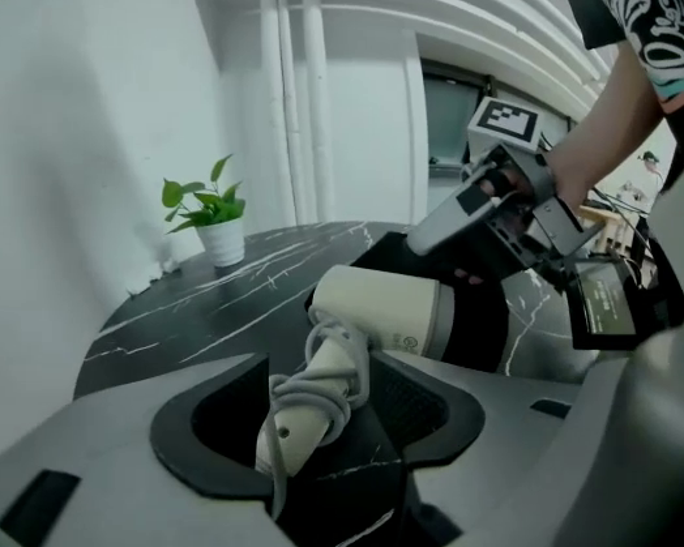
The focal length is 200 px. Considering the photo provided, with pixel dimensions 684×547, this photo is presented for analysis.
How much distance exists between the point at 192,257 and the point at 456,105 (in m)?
2.021

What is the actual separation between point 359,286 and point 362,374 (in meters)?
0.073

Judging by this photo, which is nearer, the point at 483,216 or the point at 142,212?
the point at 483,216

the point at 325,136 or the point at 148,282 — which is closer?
the point at 148,282

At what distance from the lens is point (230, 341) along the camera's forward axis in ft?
0.652

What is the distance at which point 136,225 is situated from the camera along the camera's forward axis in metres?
0.288

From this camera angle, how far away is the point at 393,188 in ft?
3.471

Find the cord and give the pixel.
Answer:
(332, 375)

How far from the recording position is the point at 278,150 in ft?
2.269

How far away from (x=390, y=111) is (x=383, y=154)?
24.8 cm

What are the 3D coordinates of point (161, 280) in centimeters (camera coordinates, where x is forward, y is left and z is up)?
(33.7, 40.1, -2.2)

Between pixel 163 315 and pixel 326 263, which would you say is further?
pixel 326 263

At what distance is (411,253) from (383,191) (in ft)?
3.236

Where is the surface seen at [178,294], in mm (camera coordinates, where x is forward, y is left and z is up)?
(286, 292, -43)

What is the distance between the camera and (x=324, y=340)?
6.08 inches

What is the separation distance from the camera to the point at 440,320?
0.139 meters

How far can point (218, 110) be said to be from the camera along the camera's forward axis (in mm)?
644

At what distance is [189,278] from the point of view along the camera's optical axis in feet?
1.113
